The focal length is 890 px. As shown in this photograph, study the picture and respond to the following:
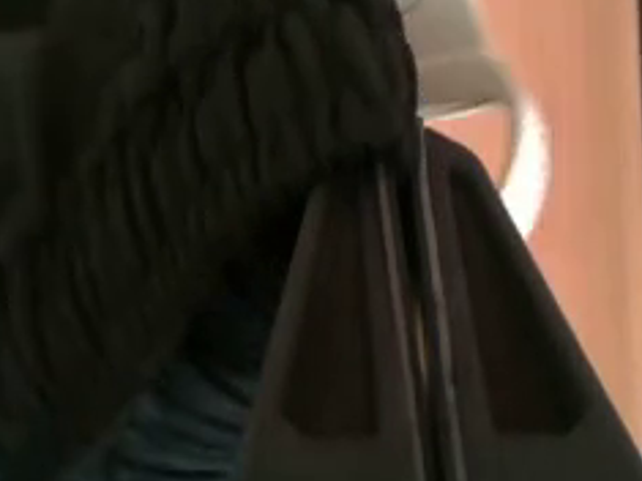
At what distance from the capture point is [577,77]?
0.764 m

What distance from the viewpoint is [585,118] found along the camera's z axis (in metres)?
0.762

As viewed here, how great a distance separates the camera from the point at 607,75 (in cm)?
77.6

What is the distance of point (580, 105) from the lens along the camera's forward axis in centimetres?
76.2

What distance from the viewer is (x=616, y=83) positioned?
2.556 feet

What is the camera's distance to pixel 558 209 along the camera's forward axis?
2.419 ft

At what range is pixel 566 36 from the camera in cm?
76.4
